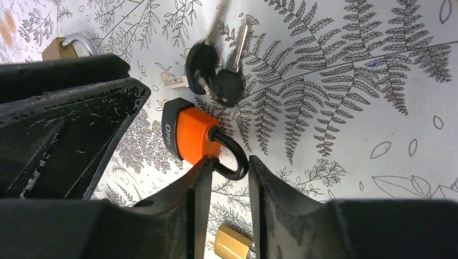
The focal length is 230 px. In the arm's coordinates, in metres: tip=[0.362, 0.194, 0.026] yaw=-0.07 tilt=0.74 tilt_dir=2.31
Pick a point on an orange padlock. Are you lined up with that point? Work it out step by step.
Orange padlock: pixel (194, 137)
Where the gripper would land if lowered straight down: (233, 158)
Gap right in the picture ~ -0.026 m
Gap up in the picture ~ 0.011 m
Picture right, in the arm's axes = (cos(yaw), sin(yaw)) = (cos(-0.07), sin(-0.07)) = (0.998, -0.070)
Picture up, in the arm's axes = (-sin(yaw), cos(yaw)) = (0.070, 0.998)
Move = gap right * picture right + gap up * picture up = -0.026 * (0.998, -0.070) + 0.011 * (0.070, 0.998) = (-0.025, 0.013) m
Goal = tip + move = (0.362, 0.194) + (-0.025, 0.013) = (0.337, 0.207) m
Distance to move = sqrt((-0.025)**2 + 0.013**2) = 0.028 m
Lined up (within 0.02 m)? 0.028 >= 0.02, so no
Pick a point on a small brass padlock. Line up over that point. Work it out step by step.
Small brass padlock: pixel (59, 50)
Where the gripper would land if lowered straight down: (233, 158)
Gap right in the picture ~ -0.215 m
Gap up in the picture ~ 0.062 m
Picture right, in the arm's axes = (cos(yaw), sin(yaw)) = (cos(-0.07), sin(-0.07)) = (0.998, -0.070)
Picture up, in the arm's axes = (-sin(yaw), cos(yaw)) = (0.070, 0.998)
Move = gap right * picture right + gap up * picture up = -0.215 * (0.998, -0.070) + 0.062 * (0.070, 0.998) = (-0.210, 0.077) m
Goal = tip + move = (0.362, 0.194) + (-0.210, 0.077) = (0.152, 0.271) m
Distance to move = sqrt((-0.210)**2 + 0.077**2) = 0.224 m
Lined up to begin with (within 0.02 m)? 0.224 >= 0.02, so no
